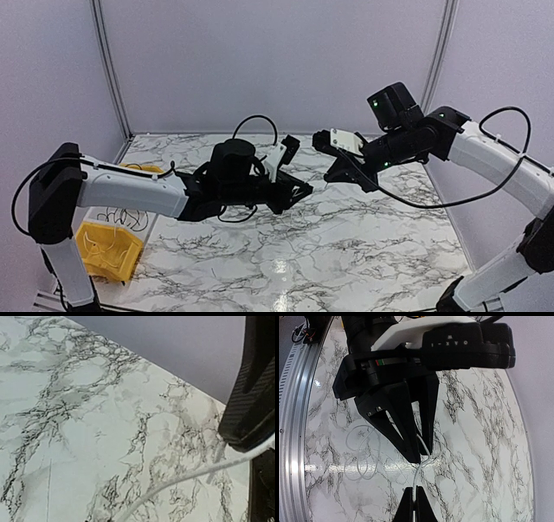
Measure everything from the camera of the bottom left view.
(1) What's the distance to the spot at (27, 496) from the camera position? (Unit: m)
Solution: It's 0.277m away.
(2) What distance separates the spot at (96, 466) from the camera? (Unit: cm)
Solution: 34.5cm.
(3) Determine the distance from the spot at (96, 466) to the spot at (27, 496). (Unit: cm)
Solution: About 9.8cm.
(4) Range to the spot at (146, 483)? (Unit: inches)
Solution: 14.1in from the camera.
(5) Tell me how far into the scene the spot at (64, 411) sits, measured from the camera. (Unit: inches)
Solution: Its depth is about 15.0in.
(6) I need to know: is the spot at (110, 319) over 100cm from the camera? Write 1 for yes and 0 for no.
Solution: 0
